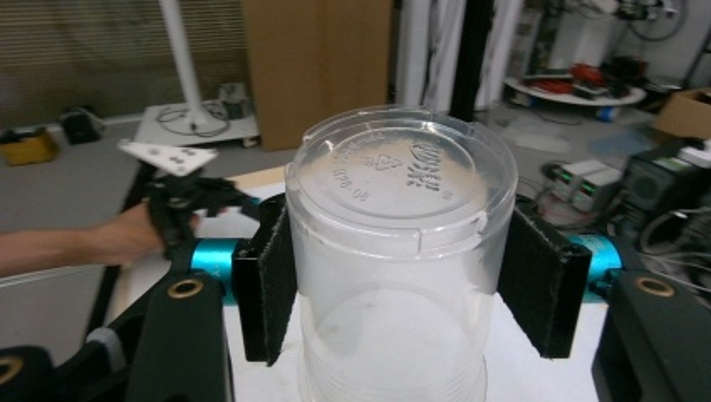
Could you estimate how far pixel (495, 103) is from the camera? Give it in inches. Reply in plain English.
The distance between the lens and pixel (495, 103) is 102.0 inches.
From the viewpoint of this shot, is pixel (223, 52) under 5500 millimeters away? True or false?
True
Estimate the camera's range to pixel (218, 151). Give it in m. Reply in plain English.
The range from the camera to pixel (218, 151) is 2.047 meters.
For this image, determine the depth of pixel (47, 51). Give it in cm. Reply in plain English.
In this image, the depth of pixel (47, 51) is roughly 184.8 centimeters.
